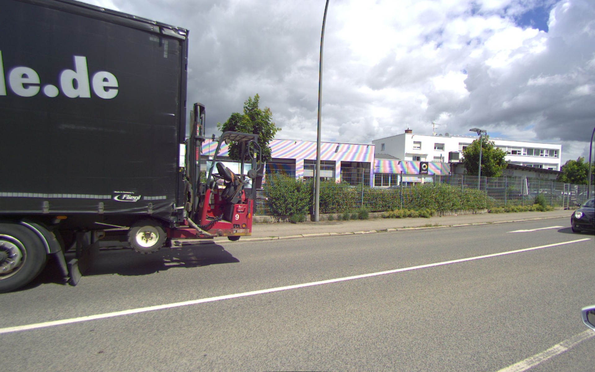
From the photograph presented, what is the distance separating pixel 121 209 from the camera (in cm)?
468

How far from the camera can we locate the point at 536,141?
6442cm

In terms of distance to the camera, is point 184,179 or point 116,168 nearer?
point 116,168

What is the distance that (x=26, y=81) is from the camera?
412 centimetres

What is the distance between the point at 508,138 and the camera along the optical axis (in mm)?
62355

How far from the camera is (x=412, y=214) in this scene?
14867mm

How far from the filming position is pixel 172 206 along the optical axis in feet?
16.2

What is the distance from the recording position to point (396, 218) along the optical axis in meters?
13.3

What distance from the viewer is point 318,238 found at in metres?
8.73

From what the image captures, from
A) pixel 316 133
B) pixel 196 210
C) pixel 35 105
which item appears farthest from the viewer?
pixel 316 133

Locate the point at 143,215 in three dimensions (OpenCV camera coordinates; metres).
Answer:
(-2.53, 0.42, 4.94)

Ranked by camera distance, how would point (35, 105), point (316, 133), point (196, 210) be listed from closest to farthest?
point (35, 105) → point (196, 210) → point (316, 133)

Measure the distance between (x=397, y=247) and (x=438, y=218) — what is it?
7538mm

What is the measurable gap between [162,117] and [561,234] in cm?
1249

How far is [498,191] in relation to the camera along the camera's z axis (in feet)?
64.9

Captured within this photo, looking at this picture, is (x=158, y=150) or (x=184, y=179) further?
(x=184, y=179)

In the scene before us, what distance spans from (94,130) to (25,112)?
2.65ft

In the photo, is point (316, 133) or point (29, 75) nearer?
point (29, 75)

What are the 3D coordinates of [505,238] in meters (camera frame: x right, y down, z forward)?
(6.38, 1.49, 9.46)

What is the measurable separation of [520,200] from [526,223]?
9640 mm

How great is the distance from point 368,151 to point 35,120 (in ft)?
125

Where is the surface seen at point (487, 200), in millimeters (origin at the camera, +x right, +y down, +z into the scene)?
(11692, 717, 19030)

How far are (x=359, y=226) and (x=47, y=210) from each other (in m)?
8.87
